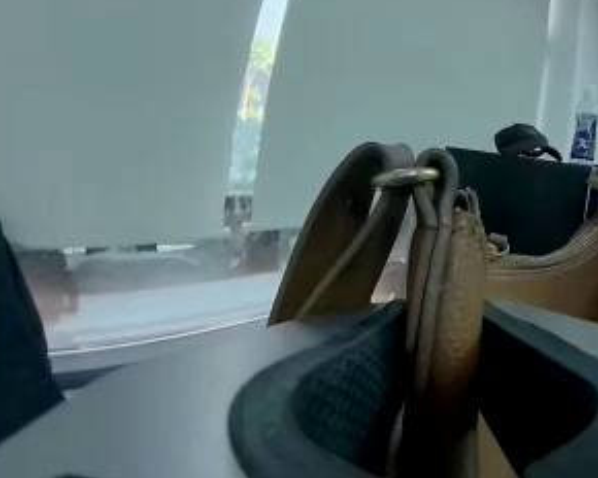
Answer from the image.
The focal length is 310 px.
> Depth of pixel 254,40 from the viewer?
Its depth is about 62.7 cm.
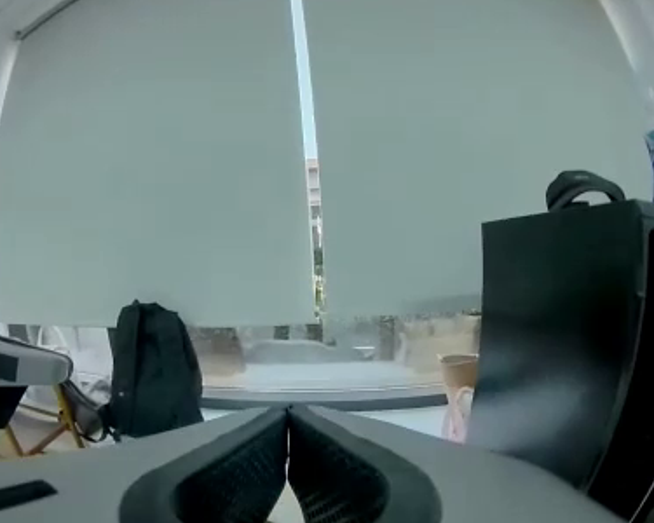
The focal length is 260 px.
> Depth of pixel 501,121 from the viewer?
Its depth is about 79.4 cm.
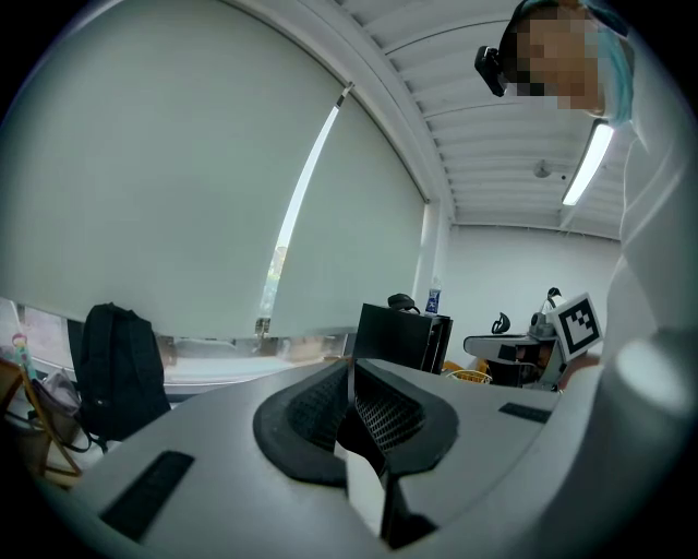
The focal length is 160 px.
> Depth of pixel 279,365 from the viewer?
Its depth is about 109.6 cm.
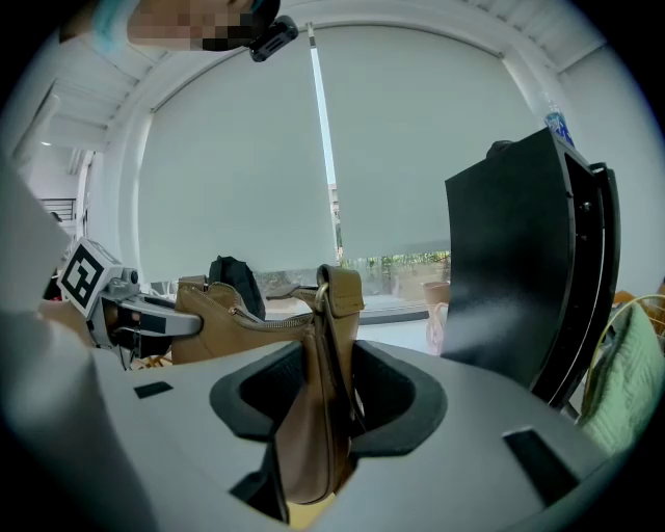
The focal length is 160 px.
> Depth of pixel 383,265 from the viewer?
Its depth is about 100.1 cm.
